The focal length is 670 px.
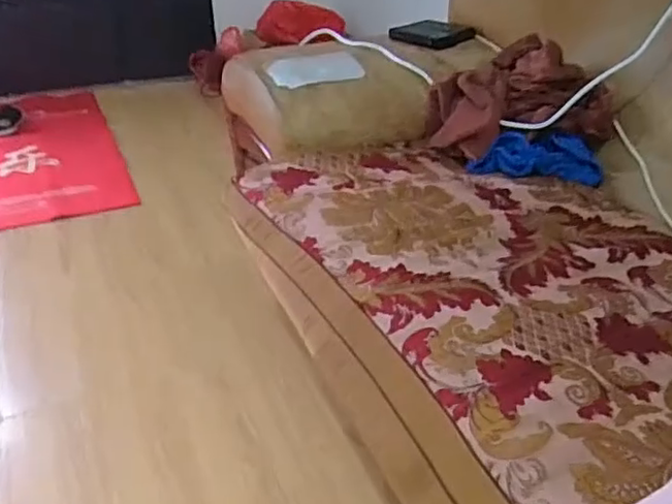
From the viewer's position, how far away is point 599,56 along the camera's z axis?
1278mm

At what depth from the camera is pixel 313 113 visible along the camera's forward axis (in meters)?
1.322

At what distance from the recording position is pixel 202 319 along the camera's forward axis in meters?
1.720

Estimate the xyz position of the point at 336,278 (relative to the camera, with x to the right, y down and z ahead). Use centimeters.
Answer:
(0.2, 3.7, 95.9)

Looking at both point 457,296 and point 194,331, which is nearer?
point 457,296

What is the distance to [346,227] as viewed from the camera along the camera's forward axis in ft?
3.484

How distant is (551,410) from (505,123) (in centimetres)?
72.7

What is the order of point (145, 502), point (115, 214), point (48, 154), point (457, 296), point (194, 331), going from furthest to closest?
point (48, 154), point (115, 214), point (194, 331), point (145, 502), point (457, 296)

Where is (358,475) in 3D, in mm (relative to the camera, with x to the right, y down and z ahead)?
(43, 408, 1229)

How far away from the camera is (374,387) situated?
31.14 inches

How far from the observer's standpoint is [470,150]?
1.299 meters

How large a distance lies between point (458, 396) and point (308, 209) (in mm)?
493

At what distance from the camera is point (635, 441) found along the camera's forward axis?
25.04 inches

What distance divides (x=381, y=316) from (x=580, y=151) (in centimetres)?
63.2

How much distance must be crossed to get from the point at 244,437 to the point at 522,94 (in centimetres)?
86.0

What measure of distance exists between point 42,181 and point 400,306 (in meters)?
1.927

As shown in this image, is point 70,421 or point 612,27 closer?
point 612,27

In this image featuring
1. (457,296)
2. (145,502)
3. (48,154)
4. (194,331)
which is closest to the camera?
(457,296)

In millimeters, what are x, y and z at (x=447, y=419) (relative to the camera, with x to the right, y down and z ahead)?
(120, 180, 714)

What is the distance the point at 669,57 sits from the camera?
1.193m

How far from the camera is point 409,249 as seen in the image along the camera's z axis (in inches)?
38.49

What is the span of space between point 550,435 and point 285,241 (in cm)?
54.8

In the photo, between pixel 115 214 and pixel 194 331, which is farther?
pixel 115 214
